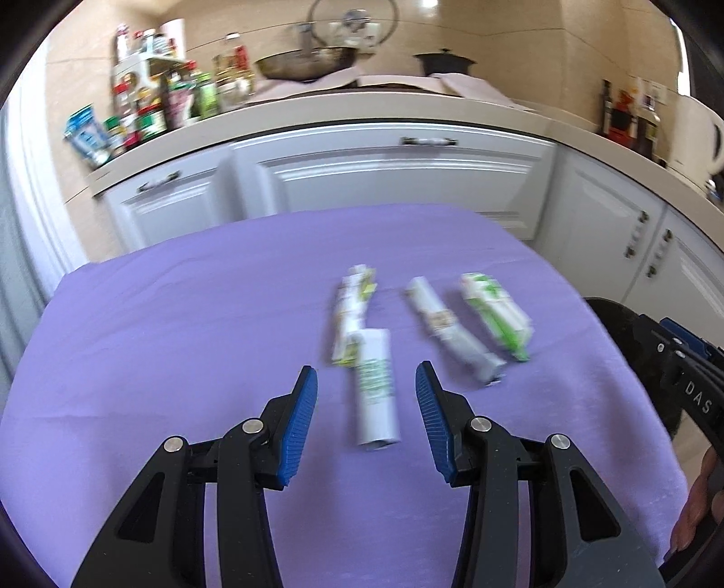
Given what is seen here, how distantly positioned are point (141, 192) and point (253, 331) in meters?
0.55

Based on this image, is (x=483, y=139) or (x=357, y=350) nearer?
(x=357, y=350)

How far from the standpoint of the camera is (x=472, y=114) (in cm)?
48.1

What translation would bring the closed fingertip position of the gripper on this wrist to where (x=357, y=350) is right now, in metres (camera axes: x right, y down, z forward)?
(-0.005, -0.003, 0.057)

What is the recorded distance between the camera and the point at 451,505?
0.12 meters

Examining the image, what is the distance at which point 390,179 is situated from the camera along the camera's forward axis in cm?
53.6

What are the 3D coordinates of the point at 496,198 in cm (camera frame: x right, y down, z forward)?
(33.0, -26.6, 60.9)

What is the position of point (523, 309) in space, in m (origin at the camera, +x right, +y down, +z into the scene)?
(0.142, 0.005, 0.221)

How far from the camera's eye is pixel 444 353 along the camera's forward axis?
19.3 centimetres

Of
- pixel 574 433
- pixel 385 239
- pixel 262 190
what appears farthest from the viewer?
pixel 262 190

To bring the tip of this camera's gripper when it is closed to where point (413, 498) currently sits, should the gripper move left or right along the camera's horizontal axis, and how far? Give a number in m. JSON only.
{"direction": "right", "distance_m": 0.026}

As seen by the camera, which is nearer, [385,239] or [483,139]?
[385,239]

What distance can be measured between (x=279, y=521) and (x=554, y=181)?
0.89 meters

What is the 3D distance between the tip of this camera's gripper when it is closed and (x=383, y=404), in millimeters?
32

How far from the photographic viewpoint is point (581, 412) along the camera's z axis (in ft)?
0.47

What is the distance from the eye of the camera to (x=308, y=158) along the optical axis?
47.8 cm

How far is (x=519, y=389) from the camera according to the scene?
164 millimetres

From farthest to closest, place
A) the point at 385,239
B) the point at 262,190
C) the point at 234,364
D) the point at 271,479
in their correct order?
the point at 262,190
the point at 385,239
the point at 234,364
the point at 271,479

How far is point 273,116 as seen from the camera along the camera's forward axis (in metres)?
0.43

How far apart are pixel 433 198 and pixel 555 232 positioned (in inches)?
15.91

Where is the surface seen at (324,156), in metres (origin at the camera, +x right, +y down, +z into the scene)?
(-0.080, -0.286, 0.482)

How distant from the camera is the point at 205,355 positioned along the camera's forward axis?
0.20m

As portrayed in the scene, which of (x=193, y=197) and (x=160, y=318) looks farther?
(x=193, y=197)

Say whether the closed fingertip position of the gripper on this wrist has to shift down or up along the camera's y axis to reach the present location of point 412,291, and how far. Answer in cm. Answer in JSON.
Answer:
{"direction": "up", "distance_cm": 4.5}

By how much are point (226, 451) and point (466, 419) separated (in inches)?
2.94

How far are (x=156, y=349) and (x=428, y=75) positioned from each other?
948 millimetres

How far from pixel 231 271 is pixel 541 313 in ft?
1.04
